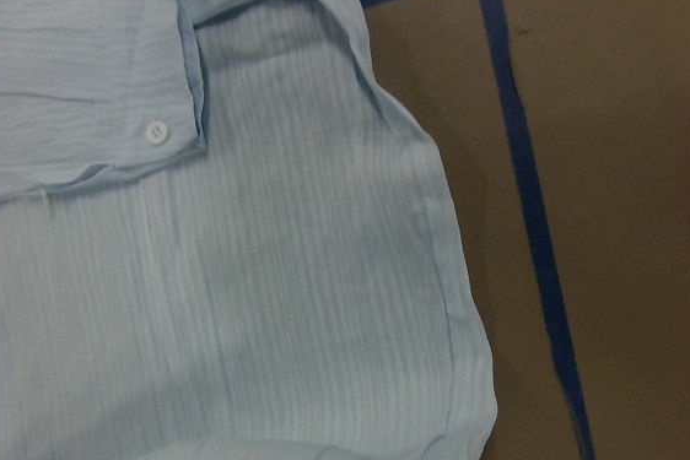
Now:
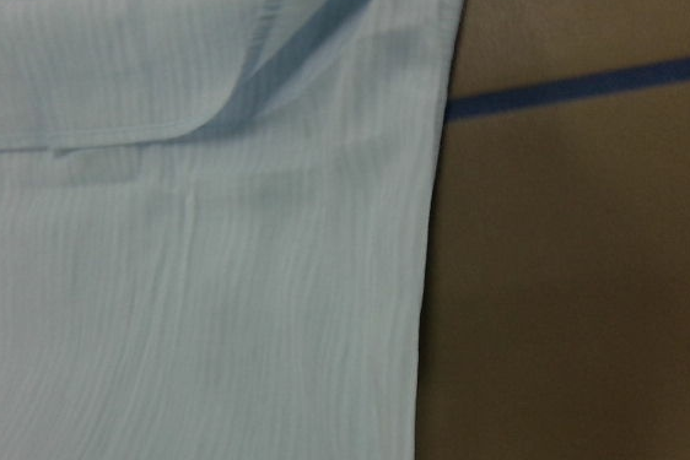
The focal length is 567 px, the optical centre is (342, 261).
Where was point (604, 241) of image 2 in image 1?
out of view
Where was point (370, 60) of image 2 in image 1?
out of view
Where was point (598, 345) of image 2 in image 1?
out of view
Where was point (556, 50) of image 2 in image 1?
out of view
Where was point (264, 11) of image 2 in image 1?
out of view
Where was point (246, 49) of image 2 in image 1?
out of view
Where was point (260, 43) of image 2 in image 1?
out of view
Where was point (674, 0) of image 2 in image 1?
out of view
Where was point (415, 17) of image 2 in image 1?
out of view
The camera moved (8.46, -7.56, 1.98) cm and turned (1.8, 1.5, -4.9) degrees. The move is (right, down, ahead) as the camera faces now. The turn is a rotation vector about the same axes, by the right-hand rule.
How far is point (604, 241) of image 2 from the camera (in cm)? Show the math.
In image 1: out of view, so can't triangulate
Estimated depth ~ 22.5 cm
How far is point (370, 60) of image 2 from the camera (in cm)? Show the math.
In image 1: out of view, so can't triangulate
Estimated depth ~ 24.6 cm
